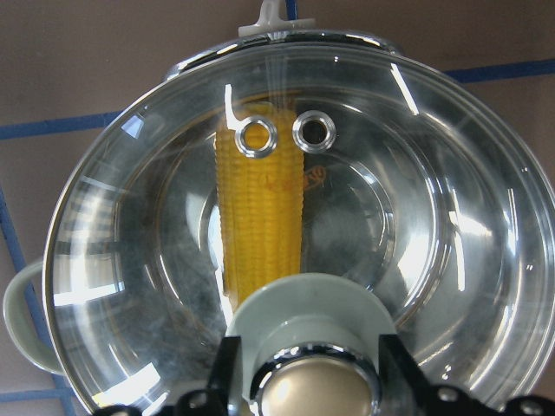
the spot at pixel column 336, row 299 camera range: 6.1 inches.
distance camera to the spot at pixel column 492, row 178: 7.3 inches.
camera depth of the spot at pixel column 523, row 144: 6.6 inches.
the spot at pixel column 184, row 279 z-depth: 10.5 inches.
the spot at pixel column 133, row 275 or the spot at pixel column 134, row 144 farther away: The spot at pixel column 133, row 275.
